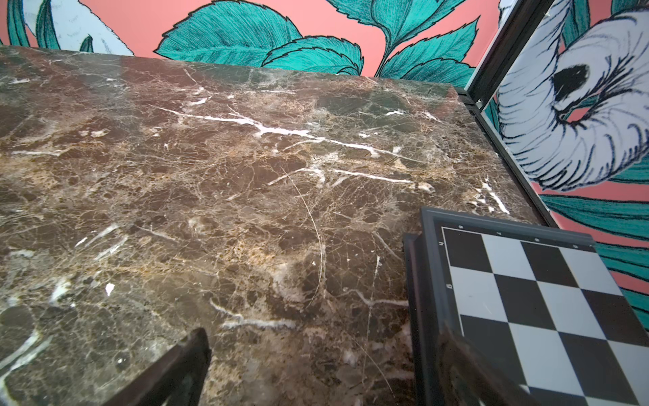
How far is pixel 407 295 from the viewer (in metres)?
0.17

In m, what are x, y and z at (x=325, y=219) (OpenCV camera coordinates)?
(0.004, 0.009, 0.205)

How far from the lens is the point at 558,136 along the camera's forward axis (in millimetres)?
293

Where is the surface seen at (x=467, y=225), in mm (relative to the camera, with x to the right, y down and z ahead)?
(107, 12, 166)

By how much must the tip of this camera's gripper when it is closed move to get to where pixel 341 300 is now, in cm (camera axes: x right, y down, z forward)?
(1.4, 1.2, 7.1)

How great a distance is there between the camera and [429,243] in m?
0.15

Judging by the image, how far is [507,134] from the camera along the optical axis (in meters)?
0.37

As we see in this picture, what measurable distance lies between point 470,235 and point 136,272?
9.50 inches

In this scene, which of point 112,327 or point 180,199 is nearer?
point 112,327

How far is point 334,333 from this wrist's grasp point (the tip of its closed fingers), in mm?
65

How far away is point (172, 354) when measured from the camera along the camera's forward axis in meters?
0.08

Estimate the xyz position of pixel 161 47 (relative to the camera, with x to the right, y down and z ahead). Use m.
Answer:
(-0.260, -0.243, 0.370)

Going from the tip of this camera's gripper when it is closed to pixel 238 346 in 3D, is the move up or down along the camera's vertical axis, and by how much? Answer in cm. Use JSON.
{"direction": "down", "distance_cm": 3.1}

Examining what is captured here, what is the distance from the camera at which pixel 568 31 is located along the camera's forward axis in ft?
0.94

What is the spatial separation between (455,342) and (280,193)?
0.17 metres

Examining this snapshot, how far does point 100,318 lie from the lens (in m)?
0.15

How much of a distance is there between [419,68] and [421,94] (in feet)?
0.27

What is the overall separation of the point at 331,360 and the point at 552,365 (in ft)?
0.39

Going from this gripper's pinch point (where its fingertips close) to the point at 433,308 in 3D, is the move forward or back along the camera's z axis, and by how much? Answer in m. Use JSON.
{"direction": "forward", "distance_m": 0.038}

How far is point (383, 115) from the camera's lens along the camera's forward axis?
0.31m

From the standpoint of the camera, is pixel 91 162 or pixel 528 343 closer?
pixel 528 343

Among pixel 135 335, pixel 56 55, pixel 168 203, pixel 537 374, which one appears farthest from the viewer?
pixel 56 55

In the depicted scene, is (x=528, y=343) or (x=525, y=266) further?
(x=525, y=266)

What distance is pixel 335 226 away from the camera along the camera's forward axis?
20.2cm

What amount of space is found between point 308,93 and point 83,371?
329mm

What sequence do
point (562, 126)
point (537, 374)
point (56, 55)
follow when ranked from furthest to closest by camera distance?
1. point (56, 55)
2. point (562, 126)
3. point (537, 374)

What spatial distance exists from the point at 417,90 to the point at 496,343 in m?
0.33
